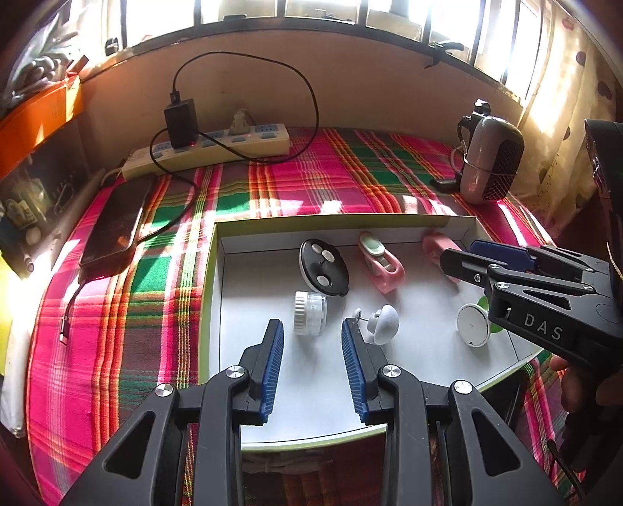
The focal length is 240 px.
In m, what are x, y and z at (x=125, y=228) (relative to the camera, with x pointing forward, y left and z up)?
(0.189, 0.189, 0.037)

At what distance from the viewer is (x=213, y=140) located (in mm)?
271

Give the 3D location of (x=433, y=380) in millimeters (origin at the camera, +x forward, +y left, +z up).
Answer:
(136, -83, -79)

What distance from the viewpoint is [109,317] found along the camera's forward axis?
143mm

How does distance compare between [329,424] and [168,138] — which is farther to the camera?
[168,138]

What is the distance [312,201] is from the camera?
9.66 inches

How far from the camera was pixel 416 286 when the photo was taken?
18.3cm

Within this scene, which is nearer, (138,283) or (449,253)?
(449,253)

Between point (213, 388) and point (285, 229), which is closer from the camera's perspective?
point (213, 388)

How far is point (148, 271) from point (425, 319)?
23.3 centimetres

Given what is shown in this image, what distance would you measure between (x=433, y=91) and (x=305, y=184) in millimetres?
384

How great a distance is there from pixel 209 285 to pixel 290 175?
182mm

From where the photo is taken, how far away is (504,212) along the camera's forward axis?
28.9cm

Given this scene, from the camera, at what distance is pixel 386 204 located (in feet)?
0.819

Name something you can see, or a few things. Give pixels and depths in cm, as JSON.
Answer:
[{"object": "black disc", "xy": [322, 267], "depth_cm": 16.5}, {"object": "white lid", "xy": [309, 313], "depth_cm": 13.5}, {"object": "power strip", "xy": [210, 150], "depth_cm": 27.8}, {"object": "white knob", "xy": [384, 325], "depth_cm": 13.7}, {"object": "pink holder", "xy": [381, 262], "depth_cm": 17.4}, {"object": "dark phone", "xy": [117, 222], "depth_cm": 19.5}]

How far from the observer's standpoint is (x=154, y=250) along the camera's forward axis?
0.191 m

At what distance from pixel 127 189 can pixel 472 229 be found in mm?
415

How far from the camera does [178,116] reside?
24.4 centimetres
